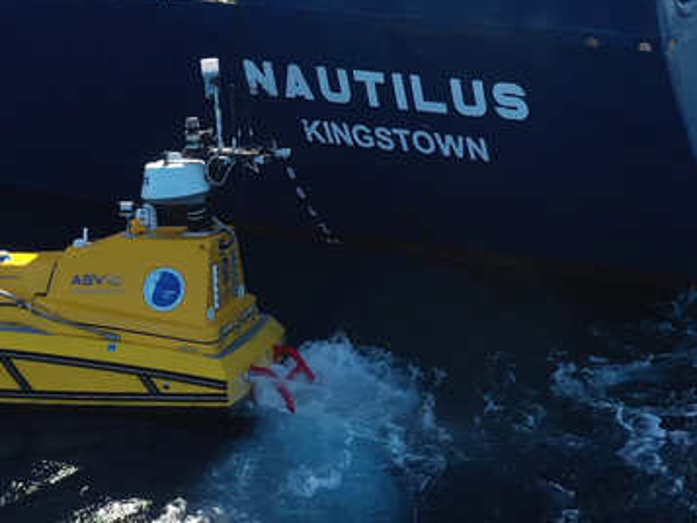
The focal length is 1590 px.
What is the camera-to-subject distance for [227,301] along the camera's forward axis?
31.8 feet

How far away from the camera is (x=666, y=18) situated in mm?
9330

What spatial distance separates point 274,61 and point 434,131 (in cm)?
120

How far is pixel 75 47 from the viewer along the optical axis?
11382mm

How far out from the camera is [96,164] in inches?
476

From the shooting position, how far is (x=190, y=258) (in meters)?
9.49

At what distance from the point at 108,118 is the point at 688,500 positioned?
202 inches

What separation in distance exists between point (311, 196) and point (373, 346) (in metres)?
1.25

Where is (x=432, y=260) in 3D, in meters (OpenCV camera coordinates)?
(0.61, -0.01, 11.48)

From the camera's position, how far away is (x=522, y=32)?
380 inches

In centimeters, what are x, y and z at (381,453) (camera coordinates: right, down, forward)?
(20, 112, 941)

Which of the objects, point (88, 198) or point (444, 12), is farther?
point (88, 198)

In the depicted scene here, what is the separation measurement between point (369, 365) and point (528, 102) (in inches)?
80.0

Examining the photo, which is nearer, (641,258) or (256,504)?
(256,504)

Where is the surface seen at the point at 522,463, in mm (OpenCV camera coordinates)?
(1017, 1179, 9361)

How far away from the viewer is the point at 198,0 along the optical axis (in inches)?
420

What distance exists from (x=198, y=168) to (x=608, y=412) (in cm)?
295

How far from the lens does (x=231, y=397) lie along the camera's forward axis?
951cm

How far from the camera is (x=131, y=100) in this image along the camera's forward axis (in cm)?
1142

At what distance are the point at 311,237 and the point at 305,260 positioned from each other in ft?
0.67
